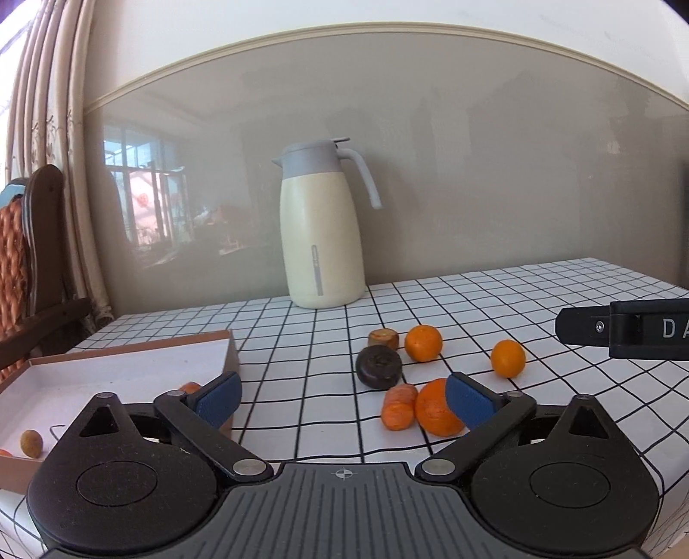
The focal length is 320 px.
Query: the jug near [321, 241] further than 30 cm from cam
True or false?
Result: True.
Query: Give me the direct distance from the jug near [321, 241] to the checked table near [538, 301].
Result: 34.9 cm.
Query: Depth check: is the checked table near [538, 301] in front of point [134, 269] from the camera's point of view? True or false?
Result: True.
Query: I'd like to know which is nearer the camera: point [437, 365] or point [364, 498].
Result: Point [364, 498].
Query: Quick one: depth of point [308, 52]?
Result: 52.6 cm.
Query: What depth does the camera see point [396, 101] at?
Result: 56.0 cm.
